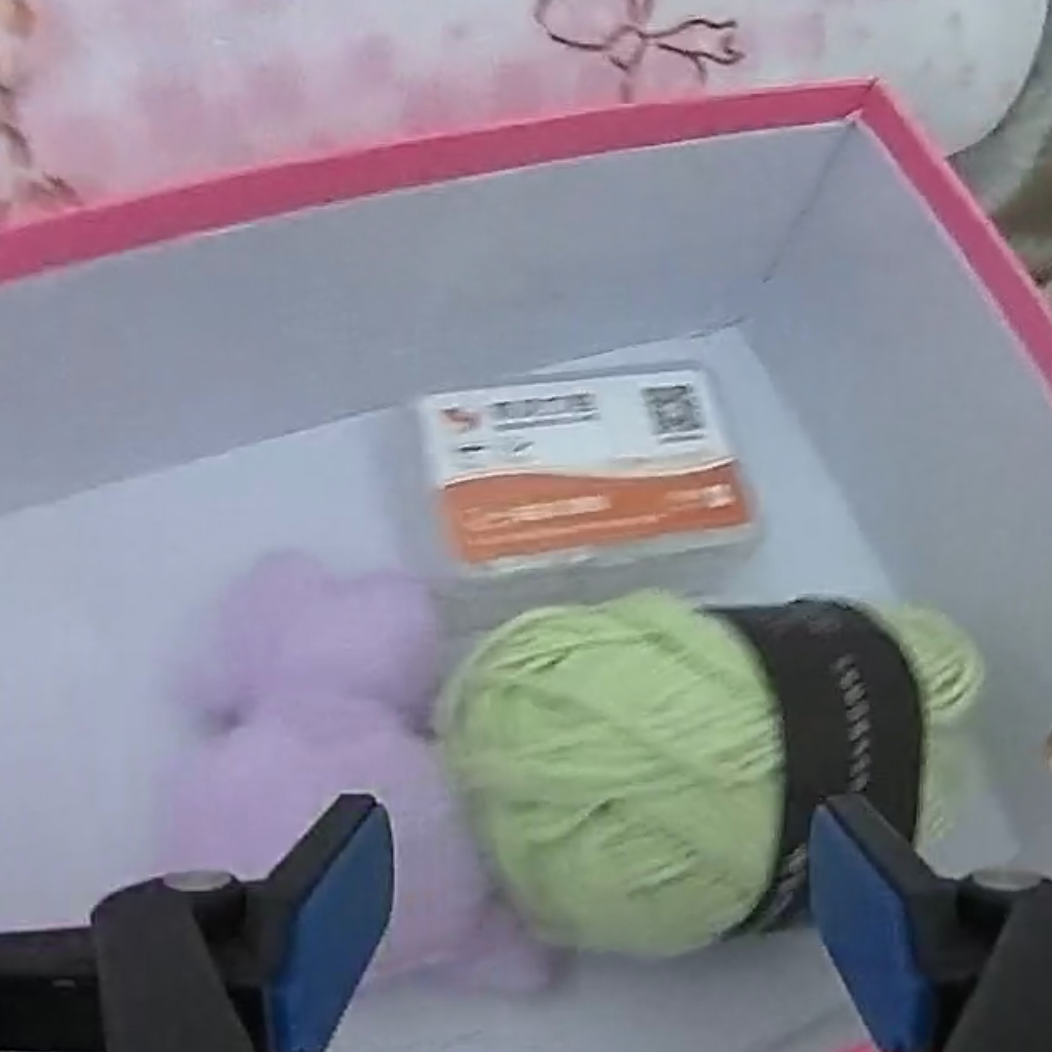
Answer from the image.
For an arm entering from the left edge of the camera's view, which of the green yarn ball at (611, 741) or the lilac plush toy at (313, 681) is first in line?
The lilac plush toy.
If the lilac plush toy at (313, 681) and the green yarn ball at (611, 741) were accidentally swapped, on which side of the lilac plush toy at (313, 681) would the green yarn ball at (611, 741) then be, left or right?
Left.
